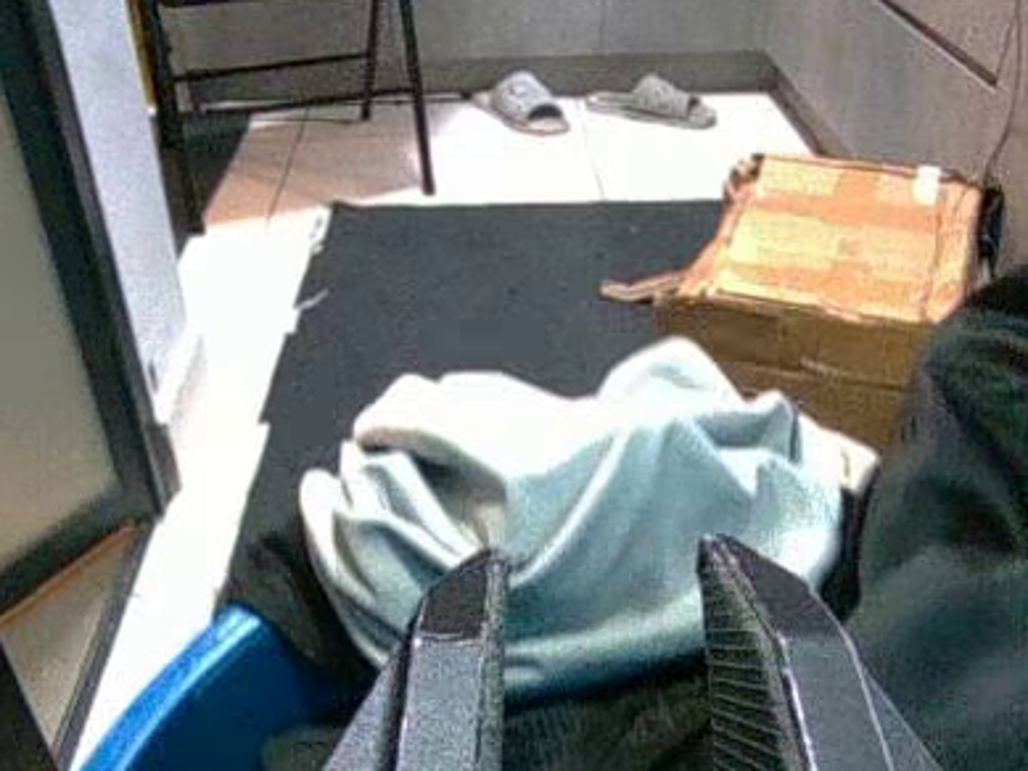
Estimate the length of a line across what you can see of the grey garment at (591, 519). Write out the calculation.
Actual span ≈ 14.0 cm
Edge pixels: (312, 558), (841, 486)
Span in the image = √((841 - 312)² + (558 - 486)²) = 534 px
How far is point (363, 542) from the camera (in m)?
0.268
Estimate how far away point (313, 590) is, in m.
0.303
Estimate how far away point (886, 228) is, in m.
1.155
